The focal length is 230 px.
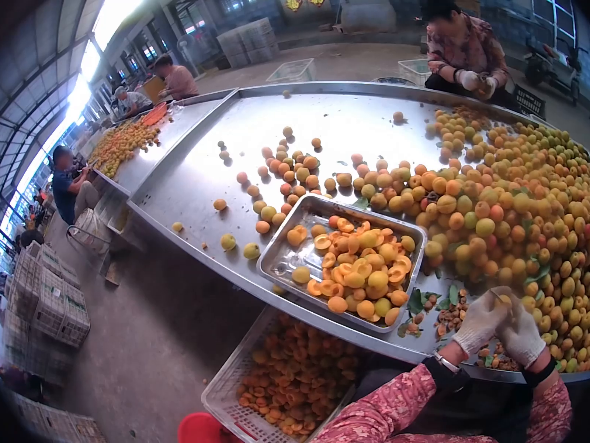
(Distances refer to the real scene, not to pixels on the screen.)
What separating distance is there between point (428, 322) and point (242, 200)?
665 millimetres

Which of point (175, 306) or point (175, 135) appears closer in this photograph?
point (175, 306)

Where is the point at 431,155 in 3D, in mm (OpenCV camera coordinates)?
(468, -224, 651)

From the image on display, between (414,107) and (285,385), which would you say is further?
(414,107)

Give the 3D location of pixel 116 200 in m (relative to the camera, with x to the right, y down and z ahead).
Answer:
(-1.571, -0.168, 1.526)

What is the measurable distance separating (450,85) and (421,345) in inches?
41.12

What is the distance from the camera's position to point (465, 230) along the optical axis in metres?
0.421

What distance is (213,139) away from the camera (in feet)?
3.681

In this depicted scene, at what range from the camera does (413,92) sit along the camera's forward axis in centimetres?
84.2

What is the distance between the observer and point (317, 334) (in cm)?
60.1

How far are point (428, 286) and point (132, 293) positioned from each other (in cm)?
160.4

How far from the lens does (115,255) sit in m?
1.443

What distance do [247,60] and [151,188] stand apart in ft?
12.407

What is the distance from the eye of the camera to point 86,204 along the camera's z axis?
1460 millimetres

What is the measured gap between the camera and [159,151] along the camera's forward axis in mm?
1321

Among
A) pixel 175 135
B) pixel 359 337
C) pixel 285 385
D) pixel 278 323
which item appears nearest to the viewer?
pixel 359 337

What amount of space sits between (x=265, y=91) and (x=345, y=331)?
4.548 feet

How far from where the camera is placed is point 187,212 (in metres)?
0.810

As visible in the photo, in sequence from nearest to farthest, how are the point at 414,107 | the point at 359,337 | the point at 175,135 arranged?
1. the point at 359,337
2. the point at 414,107
3. the point at 175,135

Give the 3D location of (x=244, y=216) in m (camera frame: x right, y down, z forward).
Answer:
(-0.163, -0.016, 0.720)

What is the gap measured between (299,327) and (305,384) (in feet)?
0.628

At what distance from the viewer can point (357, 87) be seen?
967mm

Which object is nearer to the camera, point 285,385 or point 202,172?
point 285,385
